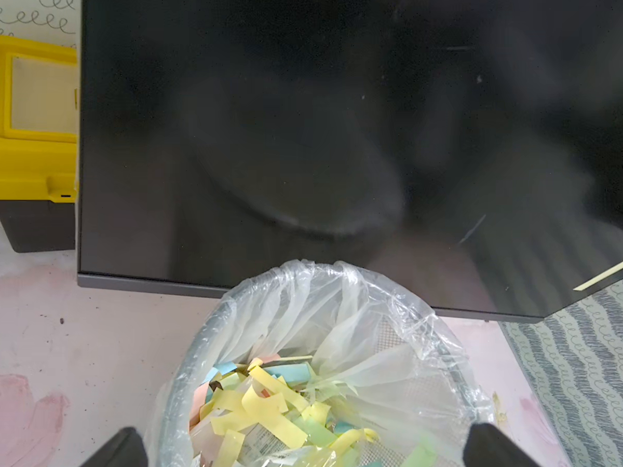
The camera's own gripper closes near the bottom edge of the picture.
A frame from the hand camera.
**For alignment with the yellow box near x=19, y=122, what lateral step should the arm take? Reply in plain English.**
About 0.265 meters left.

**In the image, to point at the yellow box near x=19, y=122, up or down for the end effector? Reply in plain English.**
Move up in the image.

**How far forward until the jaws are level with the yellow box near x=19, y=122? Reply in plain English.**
0.274 meters more.

